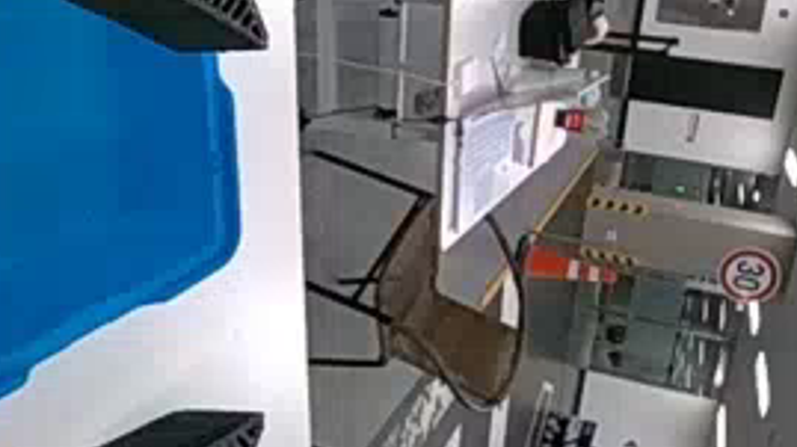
(1) With the camera turning leftward, would whatever is at the centre of the current view leave the shot later or earlier than the orange cone?
Solution: later
(2) If the round red-rimmed sign and the orange cone traded places, would the orange cone then be on the left or right of the round red-rimmed sign in the photo?
Solution: right
(3) Laying a cloth over one half of the frame, left or right, which half leaves the round red-rimmed sign covered?
Solution: right
